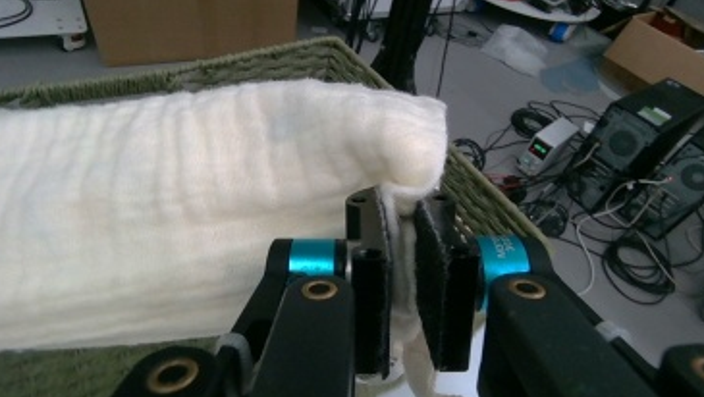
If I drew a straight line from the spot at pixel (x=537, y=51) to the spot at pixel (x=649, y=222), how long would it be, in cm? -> Around 119.0 cm.
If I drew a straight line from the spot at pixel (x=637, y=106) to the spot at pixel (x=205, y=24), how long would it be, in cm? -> Around 149.9 cm.
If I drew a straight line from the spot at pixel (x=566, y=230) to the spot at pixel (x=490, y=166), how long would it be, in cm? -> Around 34.7 cm.
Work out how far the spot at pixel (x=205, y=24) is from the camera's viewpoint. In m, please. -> The camera is 1.589 m from the spot at pixel (x=205, y=24).
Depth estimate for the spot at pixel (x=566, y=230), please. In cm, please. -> Maybe 137.0 cm.
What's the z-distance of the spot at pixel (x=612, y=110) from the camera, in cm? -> 126.8 cm from the camera.
